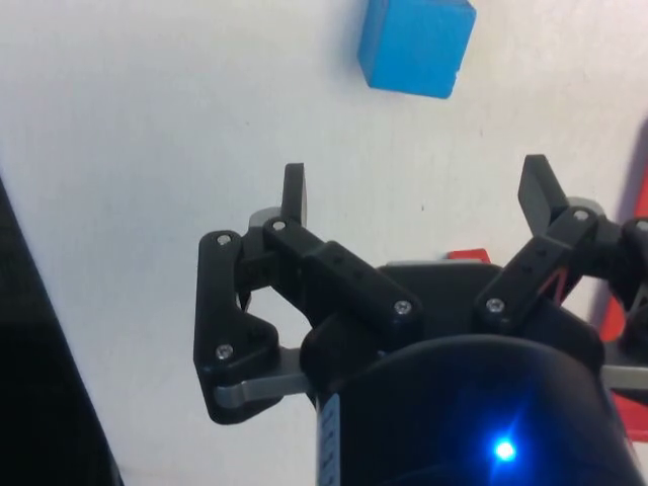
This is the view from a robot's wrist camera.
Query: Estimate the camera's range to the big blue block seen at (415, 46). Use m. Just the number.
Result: 0.331
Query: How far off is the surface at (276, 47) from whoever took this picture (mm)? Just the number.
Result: 379
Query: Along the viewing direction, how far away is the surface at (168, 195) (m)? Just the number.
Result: 0.438
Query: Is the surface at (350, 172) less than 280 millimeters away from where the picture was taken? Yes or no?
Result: no
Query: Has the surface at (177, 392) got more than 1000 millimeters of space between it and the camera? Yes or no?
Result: no
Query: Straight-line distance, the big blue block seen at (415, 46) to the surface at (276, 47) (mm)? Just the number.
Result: 93
